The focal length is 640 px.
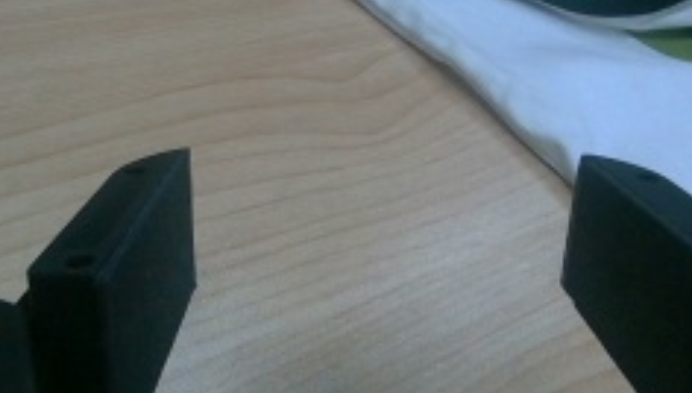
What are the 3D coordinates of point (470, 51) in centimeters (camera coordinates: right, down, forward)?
(4.0, -4.7, 20.4)

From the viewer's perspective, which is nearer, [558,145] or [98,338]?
[98,338]

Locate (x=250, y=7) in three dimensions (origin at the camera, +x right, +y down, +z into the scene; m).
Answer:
(-0.034, -0.068, 0.222)

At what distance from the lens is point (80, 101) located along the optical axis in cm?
17.9

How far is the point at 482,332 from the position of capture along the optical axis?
14.4 centimetres

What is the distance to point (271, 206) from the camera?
161mm

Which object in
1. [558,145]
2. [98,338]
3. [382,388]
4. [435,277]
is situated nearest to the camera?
[98,338]

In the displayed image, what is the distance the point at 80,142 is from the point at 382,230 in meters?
0.084

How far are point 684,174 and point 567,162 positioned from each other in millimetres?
33

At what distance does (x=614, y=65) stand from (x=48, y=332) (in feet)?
0.642

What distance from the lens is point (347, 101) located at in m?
0.193

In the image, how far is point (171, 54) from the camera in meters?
0.198

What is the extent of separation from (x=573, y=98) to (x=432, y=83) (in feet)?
0.141

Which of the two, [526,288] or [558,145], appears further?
[558,145]

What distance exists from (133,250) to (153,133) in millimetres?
107

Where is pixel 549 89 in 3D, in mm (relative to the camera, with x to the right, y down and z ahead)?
(62, -33, 195)

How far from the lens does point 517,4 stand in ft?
0.784

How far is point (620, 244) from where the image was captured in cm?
8.7

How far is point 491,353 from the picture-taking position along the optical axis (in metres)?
0.141

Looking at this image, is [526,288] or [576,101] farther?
[576,101]

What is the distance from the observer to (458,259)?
15.7 centimetres

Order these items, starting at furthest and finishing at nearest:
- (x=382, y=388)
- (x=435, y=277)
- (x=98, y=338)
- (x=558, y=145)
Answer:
(x=558, y=145) → (x=435, y=277) → (x=382, y=388) → (x=98, y=338)

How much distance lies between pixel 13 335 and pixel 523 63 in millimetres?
177
